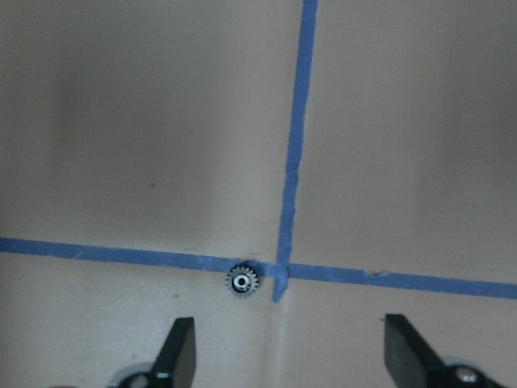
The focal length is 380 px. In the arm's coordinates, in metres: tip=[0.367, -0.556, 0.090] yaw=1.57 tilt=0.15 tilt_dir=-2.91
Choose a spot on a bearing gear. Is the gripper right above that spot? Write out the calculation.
Bearing gear: pixel (241, 278)
Spot straight below the gripper: (283, 284)
Offset right in the picture ~ -0.029 m
Offset up in the picture ~ 0.004 m
Picture right, in the arm's axes = (cos(yaw), sin(yaw)) = (cos(1.57), sin(1.57)) = (0.001, 1.000)
Picture up, in the arm's axes = (-sin(yaw), cos(yaw)) = (-1.000, 0.001)
Move = offset right * picture right + offset up * picture up = -0.029 * (0.001, 1.000) + 0.004 * (-1.000, 0.001) = (-0.004, -0.029) m
New position = tip + move = (0.367, -0.556) + (-0.004, -0.029) = (0.363, -0.585) m
Distance to move = sqrt((-0.004)**2 + (-0.029)**2) = 0.029 m
Lined up (within 0.02 m)? 0.029 >= 0.02, so no
